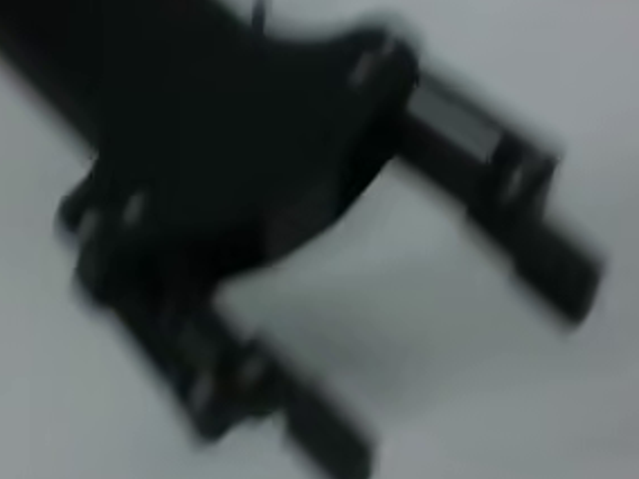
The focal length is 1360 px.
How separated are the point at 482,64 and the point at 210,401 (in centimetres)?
20.4

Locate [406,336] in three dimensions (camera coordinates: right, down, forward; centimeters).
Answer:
(2.3, 2.6, 36.3)

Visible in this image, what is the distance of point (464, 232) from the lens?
380 mm

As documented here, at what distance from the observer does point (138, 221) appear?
0.250 m

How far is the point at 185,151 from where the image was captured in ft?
0.847

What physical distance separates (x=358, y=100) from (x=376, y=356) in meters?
0.115

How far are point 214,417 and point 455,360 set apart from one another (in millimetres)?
118

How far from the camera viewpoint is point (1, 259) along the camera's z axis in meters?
0.407

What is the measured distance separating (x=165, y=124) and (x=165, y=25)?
26mm

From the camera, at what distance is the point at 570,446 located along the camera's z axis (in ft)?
1.095

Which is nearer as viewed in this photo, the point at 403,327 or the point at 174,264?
the point at 174,264

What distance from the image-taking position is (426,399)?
350mm

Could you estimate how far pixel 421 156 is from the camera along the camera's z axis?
0.279m

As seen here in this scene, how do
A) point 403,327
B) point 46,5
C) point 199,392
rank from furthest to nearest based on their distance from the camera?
point 403,327
point 46,5
point 199,392

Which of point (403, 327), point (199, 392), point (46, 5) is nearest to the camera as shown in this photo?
point (199, 392)

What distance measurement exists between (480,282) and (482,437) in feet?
0.159

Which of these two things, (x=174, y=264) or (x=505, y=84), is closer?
(x=174, y=264)

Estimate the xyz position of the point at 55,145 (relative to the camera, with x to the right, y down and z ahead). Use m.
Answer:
(-0.084, -0.030, 0.434)

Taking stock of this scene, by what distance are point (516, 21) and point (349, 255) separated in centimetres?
10.1

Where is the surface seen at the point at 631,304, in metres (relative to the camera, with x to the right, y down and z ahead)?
(0.081, 0.017, 0.357)

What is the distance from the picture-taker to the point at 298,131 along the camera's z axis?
0.845 feet

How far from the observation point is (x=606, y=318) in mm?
355
